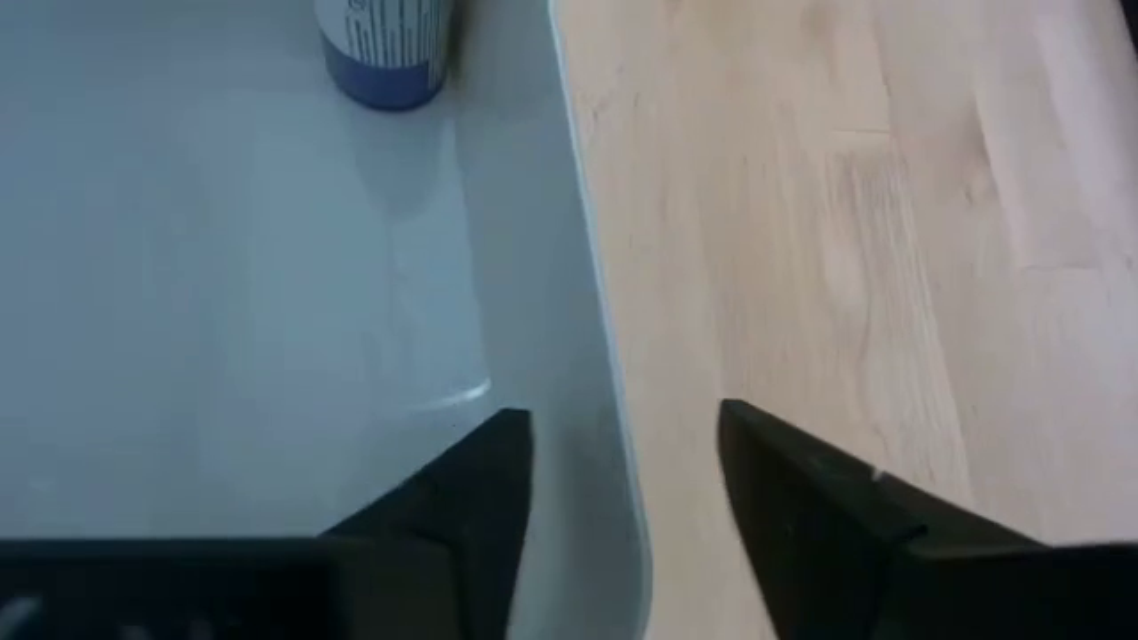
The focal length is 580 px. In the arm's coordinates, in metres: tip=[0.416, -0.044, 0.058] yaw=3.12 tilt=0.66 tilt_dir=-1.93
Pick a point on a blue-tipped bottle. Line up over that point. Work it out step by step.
Blue-tipped bottle: at (384, 34)
Going straight down, the gripper lands at: (557, 439)
Error right in the picture ≈ -0.053 m
Error up in the picture ≈ 0.094 m
Picture right, in the arm's axes = (cos(yaw), sin(yaw)) = (cos(3.12), sin(3.12)) = (-1.000, 0.022)
Picture up, in the arm's axes = (-sin(yaw), cos(yaw)) = (-0.022, -1.000)
Move = error right × picture right + error up × picture up = -0.053 × (-1.000, 0.022) + 0.094 × (-0.022, -1.000) = (0.051, -0.095) m
Goal = tip + move = (0.416, -0.044) + (0.051, -0.095) = (0.467, -0.139) m
Distance to move = √(0.051² + (-0.095)²) = 0.108 m
Lined up already (within 0.02 m)? 0.108 ≥ 0.02, so no
